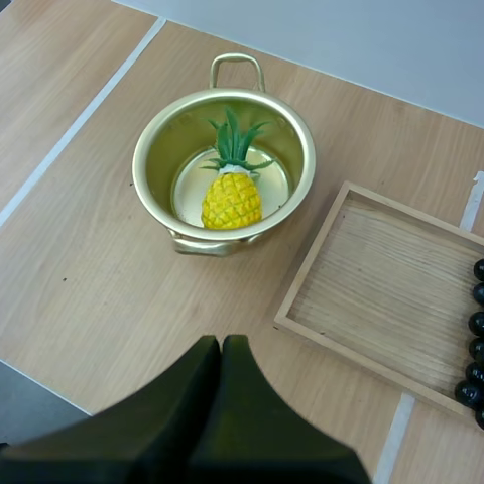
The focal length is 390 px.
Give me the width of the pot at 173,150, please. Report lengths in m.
approximately 0.164 m
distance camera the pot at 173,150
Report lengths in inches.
approximately 15.8 in
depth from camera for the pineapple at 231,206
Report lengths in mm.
approximately 348 mm
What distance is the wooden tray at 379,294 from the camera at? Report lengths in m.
approximately 0.367 m
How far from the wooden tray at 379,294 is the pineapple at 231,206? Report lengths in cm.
approximately 16.1 cm
